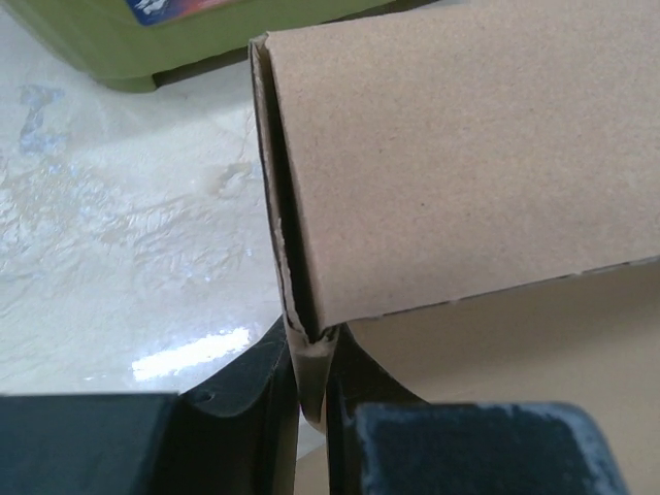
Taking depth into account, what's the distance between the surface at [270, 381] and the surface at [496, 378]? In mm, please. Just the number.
188
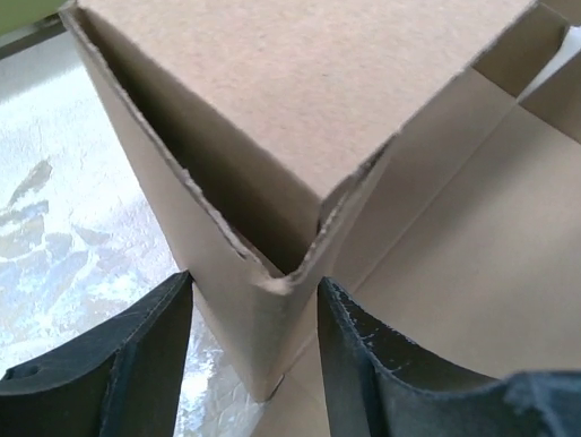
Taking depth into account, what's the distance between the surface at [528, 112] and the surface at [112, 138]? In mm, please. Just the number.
286
